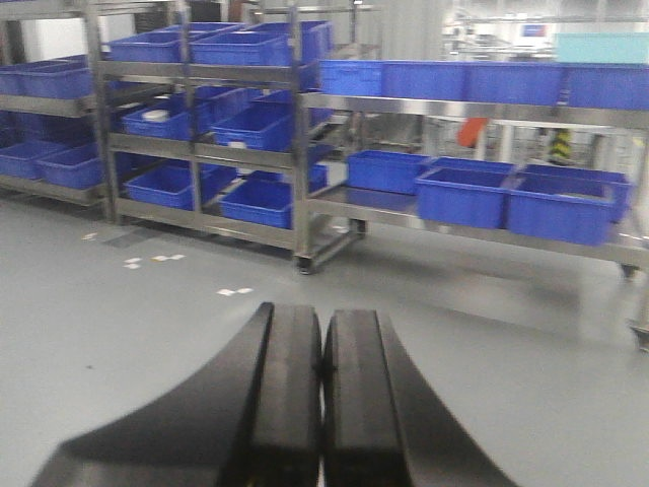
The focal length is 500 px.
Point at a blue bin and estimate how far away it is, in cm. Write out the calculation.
Position in the image: (375, 169)
Opposite edges: (385, 191), (390, 152)
Apparent size = √((390 − 385)² + (191 − 152)²) = 39 px
Real size ≈ 21.1 cm
Depth = focal length × real size / apparent size = 500 × 21.1 / 39 = 270.5 cm
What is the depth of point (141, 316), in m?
2.050
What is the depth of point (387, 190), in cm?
260.2
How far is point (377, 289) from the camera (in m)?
2.350
